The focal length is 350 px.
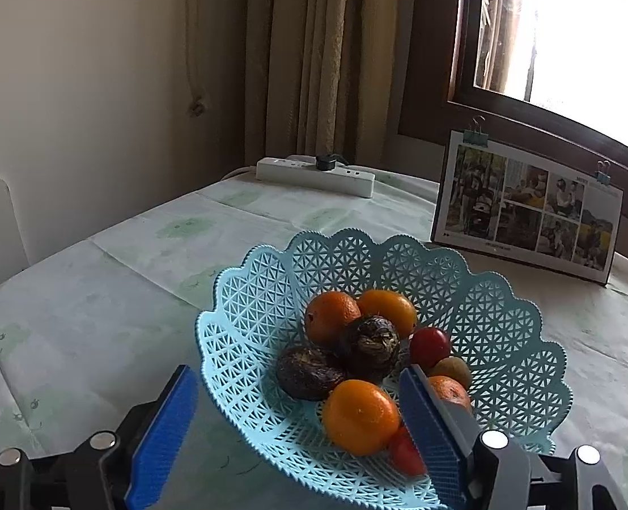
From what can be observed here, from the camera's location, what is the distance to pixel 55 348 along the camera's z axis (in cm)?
19.6

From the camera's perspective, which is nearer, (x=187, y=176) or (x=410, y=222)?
(x=410, y=222)

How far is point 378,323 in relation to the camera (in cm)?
20.3

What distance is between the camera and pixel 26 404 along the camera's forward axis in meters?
0.15

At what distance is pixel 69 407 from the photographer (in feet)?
0.52

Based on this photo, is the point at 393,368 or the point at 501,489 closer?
the point at 501,489

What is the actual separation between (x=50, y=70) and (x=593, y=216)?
88.6 cm

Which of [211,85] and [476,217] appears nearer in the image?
[476,217]

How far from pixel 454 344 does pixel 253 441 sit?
17.5 cm

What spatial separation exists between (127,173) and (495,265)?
695mm

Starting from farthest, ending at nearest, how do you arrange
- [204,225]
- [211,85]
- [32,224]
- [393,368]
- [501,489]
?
[211,85] > [32,224] > [204,225] > [393,368] > [501,489]

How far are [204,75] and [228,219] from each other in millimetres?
527

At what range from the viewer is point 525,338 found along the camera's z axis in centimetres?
20.0

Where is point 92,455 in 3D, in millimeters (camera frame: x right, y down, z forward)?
(-51, 45, 58)

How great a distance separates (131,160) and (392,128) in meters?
0.65

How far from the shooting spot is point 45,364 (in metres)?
0.18

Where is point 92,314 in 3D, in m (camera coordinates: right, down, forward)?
(-0.177, 0.045, 0.236)

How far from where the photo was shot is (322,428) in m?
0.18

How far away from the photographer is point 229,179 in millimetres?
534

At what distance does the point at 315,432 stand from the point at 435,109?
2.737ft

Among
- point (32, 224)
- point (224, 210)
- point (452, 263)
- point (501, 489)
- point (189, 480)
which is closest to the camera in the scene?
point (501, 489)

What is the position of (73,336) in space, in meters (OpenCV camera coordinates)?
(-0.180, 0.058, 0.211)

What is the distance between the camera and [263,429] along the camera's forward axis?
14.8 centimetres
